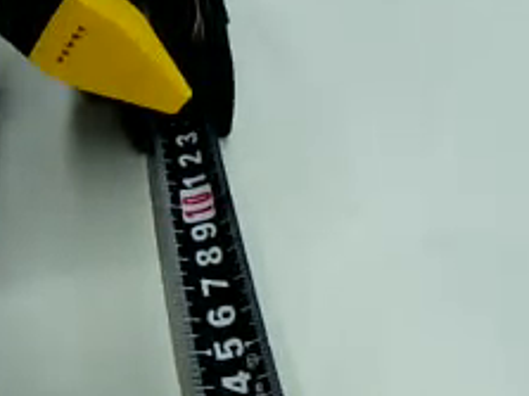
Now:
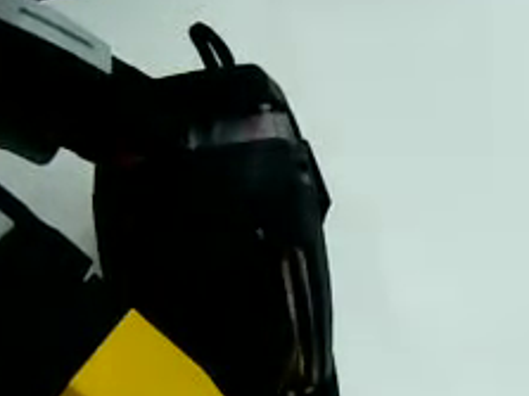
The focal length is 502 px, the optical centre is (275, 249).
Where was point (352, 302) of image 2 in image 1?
[261, 58]
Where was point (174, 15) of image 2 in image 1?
out of view
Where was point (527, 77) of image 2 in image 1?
out of view
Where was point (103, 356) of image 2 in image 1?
out of view
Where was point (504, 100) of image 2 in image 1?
out of view
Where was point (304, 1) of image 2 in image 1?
out of view
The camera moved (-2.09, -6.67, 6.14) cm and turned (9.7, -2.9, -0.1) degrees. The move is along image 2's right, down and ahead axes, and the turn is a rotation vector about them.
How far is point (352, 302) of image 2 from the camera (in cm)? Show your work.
Match in image 1: (261, 58)
Lens distortion: too large to triangulate
Estimated depth ≈ 16.6 cm
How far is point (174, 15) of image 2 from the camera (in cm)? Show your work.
Match in image 1: out of view, so can't triangulate
Estimated depth ≈ 32.8 cm
